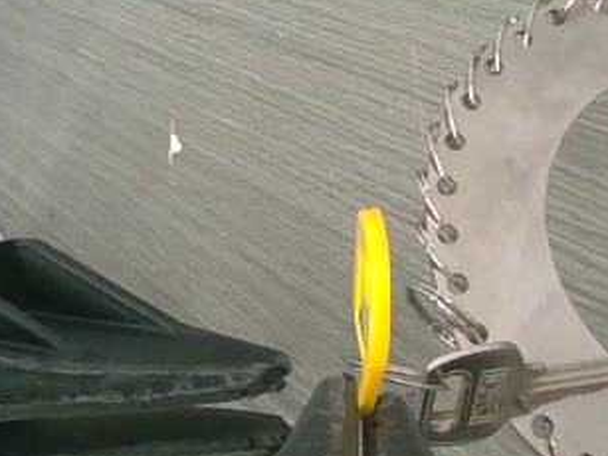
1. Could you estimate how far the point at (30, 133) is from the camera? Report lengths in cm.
53.6
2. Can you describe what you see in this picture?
I see a thin yellow object held upright by dark gripper fingers, next to a key and a curved metal plate lined with small rings, on a grey surface.
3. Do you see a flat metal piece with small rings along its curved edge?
Yes, there is a flat metal piece with small rings threaded through holes along its edge.
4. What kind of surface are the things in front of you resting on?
A grey, wood-grain surface
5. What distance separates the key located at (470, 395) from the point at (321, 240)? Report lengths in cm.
18.5
